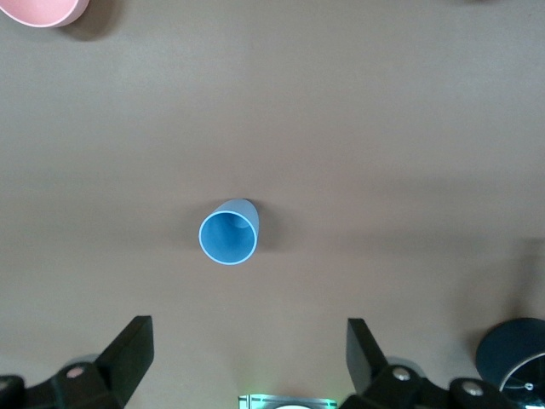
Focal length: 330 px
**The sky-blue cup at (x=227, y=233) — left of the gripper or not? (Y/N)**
Y

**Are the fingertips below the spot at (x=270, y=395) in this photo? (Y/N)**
N

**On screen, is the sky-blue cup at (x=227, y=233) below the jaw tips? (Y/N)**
N

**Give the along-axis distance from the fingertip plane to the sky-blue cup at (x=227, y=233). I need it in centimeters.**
roughly 35.1 cm

